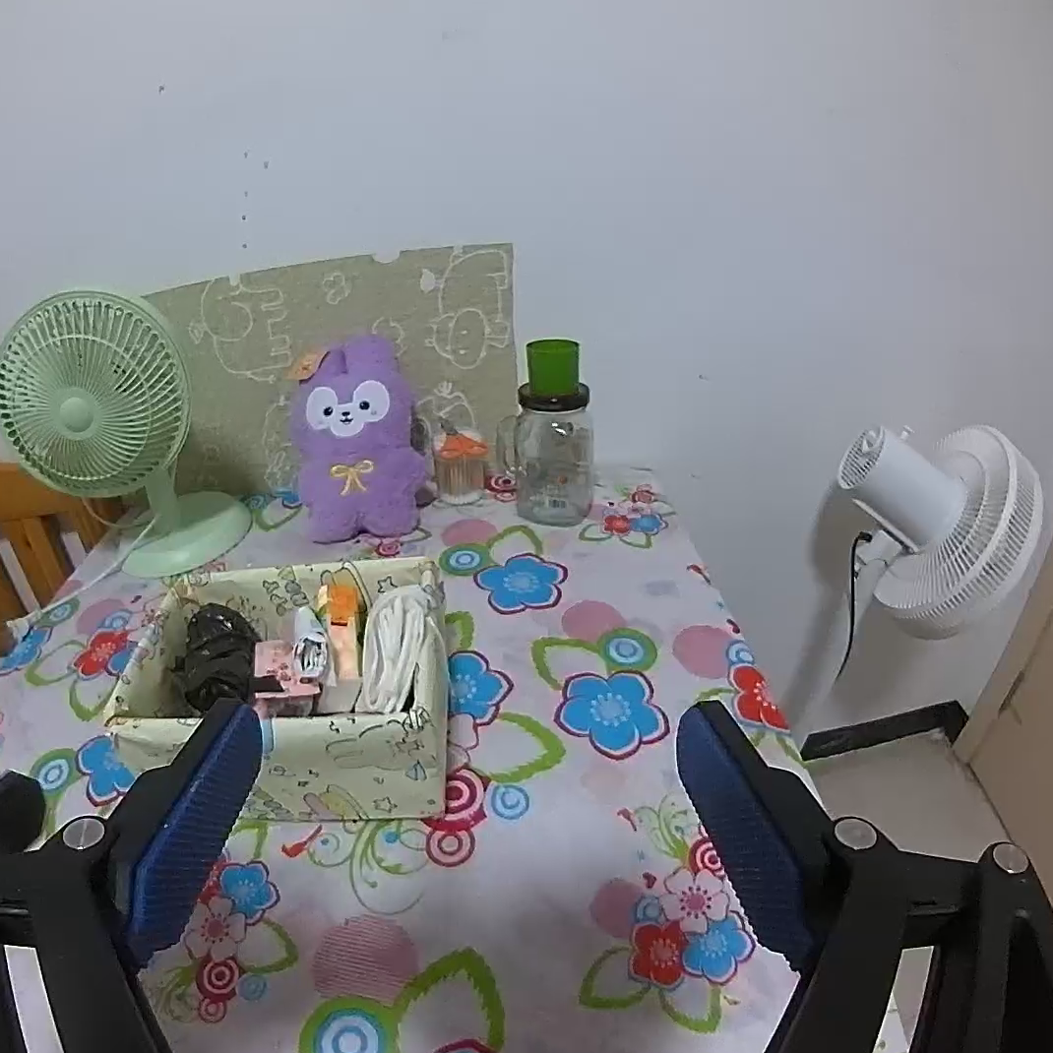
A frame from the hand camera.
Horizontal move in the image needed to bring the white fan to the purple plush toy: left.
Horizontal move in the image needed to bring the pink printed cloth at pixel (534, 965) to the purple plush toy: left.
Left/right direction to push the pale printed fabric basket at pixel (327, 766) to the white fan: right.
